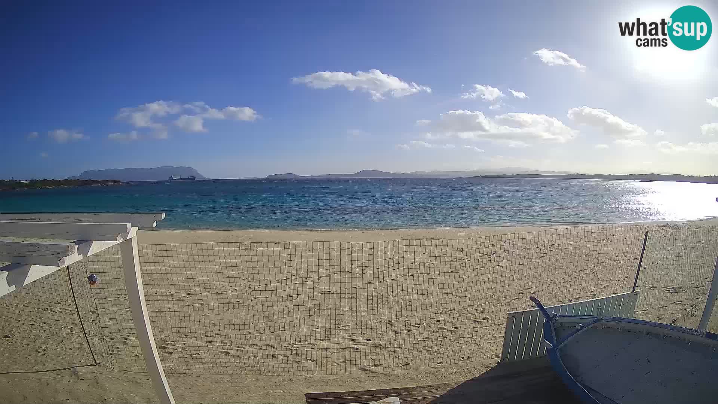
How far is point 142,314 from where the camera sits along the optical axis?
2.94 meters

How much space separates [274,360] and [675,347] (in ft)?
17.1

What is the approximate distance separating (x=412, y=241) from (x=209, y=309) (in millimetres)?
9700

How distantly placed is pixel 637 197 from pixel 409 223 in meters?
51.1

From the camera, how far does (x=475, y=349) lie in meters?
5.85

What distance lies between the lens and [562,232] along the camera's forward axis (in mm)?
18625

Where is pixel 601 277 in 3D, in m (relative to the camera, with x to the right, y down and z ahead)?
(7.03, 2.17, 10.21)

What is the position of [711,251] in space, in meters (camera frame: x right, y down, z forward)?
(12.70, 1.78, 12.67)

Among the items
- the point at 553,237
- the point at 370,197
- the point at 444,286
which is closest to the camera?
the point at 444,286

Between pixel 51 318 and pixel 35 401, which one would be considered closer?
pixel 35 401

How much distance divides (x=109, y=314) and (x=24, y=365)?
199 cm

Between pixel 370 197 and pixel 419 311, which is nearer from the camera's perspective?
pixel 419 311

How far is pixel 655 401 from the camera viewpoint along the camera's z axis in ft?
11.0

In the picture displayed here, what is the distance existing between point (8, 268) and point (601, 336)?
568 centimetres

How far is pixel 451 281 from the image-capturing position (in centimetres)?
942

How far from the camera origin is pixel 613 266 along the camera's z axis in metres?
11.3

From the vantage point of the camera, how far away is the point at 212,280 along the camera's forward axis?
30.6 ft

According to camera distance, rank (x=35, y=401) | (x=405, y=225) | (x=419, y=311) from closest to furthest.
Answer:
(x=35, y=401)
(x=419, y=311)
(x=405, y=225)

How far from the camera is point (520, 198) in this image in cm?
4931

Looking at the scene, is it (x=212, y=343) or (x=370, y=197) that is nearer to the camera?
(x=212, y=343)

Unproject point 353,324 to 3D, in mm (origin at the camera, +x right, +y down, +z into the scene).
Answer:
(-106, 2387, 6859)

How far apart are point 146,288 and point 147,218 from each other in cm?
708

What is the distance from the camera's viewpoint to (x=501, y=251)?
13180 mm
